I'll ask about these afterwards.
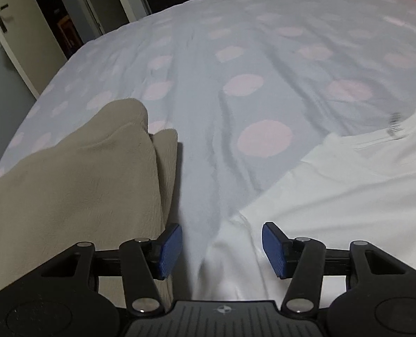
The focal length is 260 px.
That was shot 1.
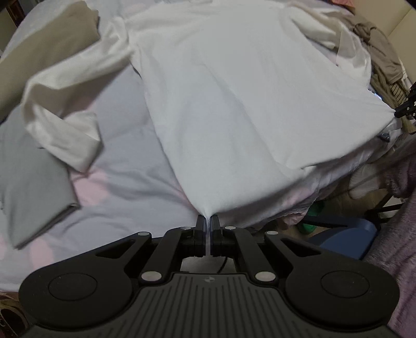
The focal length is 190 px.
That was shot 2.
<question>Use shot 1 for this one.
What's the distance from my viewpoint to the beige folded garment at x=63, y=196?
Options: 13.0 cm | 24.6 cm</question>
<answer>24.6 cm</answer>
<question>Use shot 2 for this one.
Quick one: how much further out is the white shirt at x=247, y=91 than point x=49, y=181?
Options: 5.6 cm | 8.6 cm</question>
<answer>8.6 cm</answer>
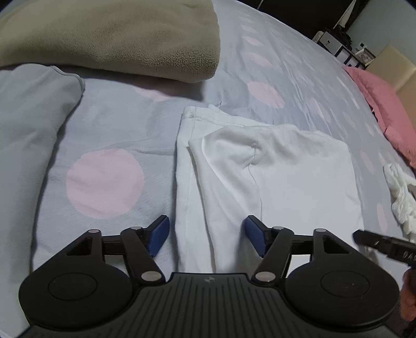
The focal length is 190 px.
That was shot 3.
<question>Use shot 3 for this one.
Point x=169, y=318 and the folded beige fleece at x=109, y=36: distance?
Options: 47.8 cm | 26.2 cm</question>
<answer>26.2 cm</answer>
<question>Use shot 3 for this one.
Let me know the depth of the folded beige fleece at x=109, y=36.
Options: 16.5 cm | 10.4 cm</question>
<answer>16.5 cm</answer>
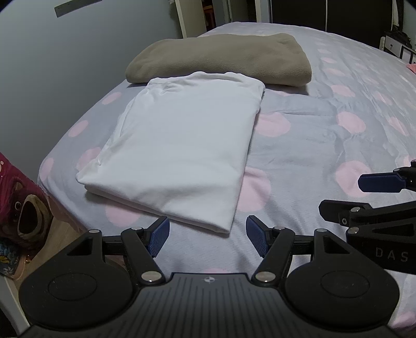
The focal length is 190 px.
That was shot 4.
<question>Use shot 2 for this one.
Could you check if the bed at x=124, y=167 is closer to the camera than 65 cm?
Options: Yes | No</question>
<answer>Yes</answer>
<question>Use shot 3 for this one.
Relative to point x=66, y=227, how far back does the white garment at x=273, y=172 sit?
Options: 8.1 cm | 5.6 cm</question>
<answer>8.1 cm</answer>
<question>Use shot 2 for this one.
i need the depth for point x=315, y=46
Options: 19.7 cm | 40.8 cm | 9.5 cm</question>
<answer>40.8 cm</answer>
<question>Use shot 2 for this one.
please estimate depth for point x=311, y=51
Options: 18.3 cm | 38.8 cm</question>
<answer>38.8 cm</answer>
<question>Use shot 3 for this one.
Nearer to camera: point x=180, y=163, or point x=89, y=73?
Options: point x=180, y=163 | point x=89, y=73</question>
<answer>point x=180, y=163</answer>
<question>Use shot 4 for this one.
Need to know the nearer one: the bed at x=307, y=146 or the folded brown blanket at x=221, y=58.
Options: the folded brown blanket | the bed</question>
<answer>the bed</answer>
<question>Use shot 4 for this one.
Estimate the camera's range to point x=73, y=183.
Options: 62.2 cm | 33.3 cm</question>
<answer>33.3 cm</answer>
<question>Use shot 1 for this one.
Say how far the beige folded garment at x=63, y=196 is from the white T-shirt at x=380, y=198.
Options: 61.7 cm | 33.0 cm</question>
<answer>33.0 cm</answer>
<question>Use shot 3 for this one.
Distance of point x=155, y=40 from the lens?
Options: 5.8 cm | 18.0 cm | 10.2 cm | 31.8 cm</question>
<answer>18.0 cm</answer>
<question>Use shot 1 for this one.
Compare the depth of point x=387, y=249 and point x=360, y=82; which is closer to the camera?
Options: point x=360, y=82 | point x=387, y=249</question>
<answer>point x=387, y=249</answer>
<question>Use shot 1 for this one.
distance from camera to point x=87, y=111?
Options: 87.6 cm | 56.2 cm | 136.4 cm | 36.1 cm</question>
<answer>56.2 cm</answer>
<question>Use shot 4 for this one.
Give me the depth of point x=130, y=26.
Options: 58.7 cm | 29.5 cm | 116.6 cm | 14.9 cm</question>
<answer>116.6 cm</answer>
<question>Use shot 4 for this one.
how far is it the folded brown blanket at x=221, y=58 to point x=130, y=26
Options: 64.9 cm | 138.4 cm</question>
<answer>138.4 cm</answer>
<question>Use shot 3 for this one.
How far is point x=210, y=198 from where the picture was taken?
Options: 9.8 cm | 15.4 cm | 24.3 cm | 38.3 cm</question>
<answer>15.4 cm</answer>
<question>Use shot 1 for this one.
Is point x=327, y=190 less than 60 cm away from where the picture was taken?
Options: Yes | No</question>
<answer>Yes</answer>
